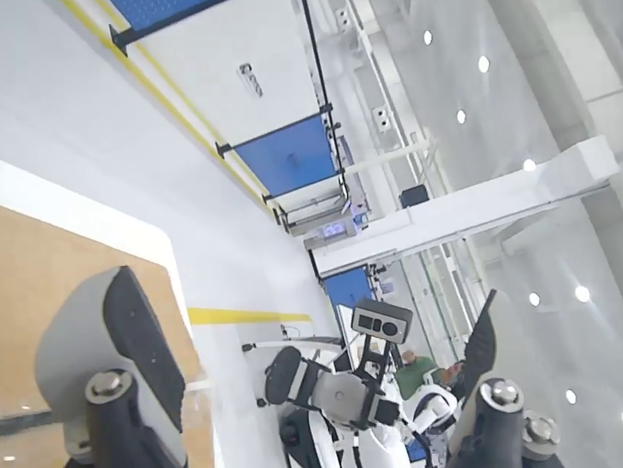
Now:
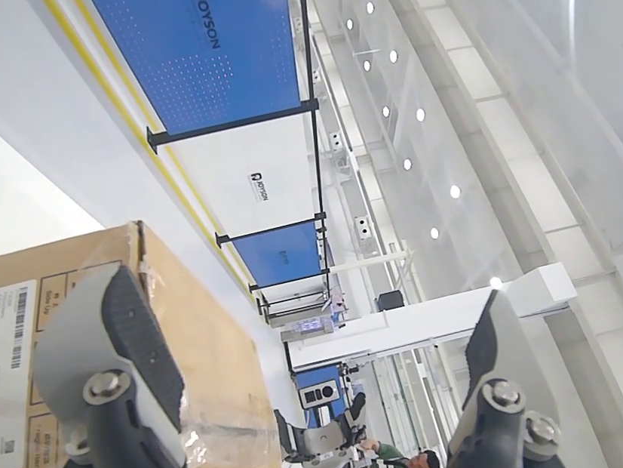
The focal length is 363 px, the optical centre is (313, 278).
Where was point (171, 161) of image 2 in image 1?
[147, 63]
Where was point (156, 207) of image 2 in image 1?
[140, 121]
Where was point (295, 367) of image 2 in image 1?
[321, 272]
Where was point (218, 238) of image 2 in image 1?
[219, 148]
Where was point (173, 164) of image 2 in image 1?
[150, 66]
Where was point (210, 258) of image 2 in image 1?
[214, 172]
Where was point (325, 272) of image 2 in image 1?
[340, 172]
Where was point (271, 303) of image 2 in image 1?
[288, 212]
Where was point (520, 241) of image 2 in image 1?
[558, 115]
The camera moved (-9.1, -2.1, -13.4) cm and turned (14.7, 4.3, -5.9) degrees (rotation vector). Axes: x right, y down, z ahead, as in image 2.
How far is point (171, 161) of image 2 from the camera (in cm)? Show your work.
Match in image 1: (147, 63)
Lens distortion: too large to triangulate
Depth by eye: about 265.5 cm
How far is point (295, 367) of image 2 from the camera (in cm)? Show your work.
Match in image 1: (321, 272)
Lens distortion: small
With the camera's turn undone = (321, 272) rotated by (-14.7, -4.3, 5.9) degrees = (289, 366)
Parallax in x = 289 - 295 = -6 px, too small to triangulate
Depth by eye: about 607.5 cm
